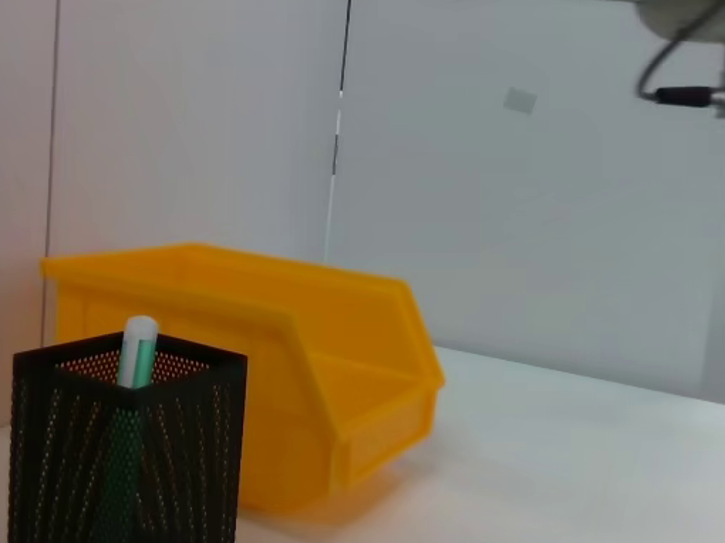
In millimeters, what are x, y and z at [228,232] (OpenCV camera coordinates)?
(-120, -35, 773)

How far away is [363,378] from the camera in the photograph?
56.9 centimetres

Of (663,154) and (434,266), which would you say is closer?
(663,154)

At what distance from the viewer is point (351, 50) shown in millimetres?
908

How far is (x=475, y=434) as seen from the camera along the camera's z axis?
0.644m

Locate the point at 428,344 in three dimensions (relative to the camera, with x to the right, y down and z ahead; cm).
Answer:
(4.3, 4.7, 56.0)

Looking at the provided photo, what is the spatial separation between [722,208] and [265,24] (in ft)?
1.463

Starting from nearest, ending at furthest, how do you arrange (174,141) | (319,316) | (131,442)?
(131,442), (319,316), (174,141)

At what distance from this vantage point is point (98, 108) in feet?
1.990

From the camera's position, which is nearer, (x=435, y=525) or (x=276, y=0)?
(x=435, y=525)

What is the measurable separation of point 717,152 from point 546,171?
0.503 feet

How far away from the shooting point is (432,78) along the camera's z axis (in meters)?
0.876

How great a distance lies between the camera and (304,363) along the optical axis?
0.445 metres

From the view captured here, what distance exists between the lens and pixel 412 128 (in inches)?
35.05

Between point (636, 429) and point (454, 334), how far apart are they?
24.5 cm

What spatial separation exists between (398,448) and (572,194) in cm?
40.9

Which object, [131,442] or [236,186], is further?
[236,186]

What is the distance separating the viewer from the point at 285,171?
84.5cm

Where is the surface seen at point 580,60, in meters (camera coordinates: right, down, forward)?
(0.207, -0.201, 0.817)

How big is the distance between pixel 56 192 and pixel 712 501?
0.478 meters

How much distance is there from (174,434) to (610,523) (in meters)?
0.288

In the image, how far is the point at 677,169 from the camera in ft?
2.606

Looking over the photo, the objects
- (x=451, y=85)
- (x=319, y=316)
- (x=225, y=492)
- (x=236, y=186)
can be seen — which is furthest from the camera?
(x=451, y=85)
